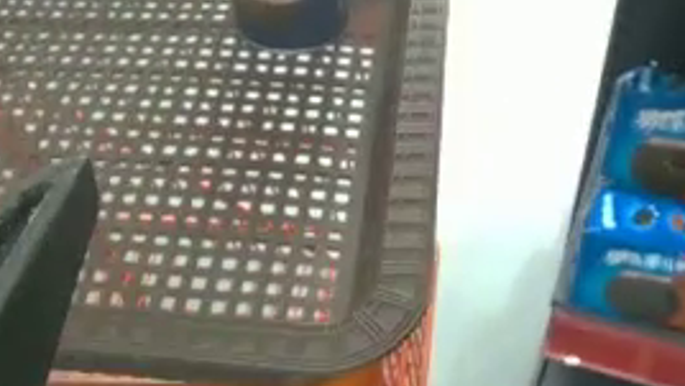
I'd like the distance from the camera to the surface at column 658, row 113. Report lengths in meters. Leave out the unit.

0.61

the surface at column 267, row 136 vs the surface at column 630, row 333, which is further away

surface at column 630, row 333

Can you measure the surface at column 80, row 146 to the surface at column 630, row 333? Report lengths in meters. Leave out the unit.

0.39

